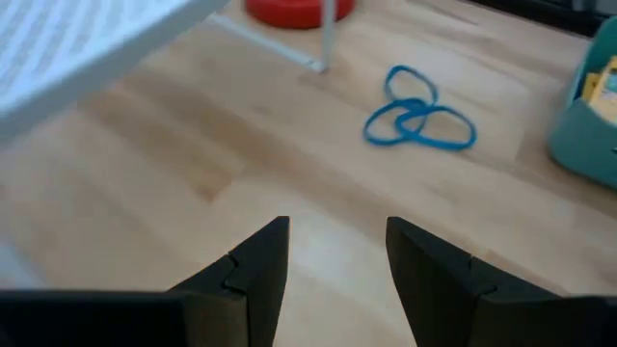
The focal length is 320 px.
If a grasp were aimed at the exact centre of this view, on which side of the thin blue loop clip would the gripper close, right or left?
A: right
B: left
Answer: B: left
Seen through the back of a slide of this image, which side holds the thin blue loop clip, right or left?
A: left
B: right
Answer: A: left
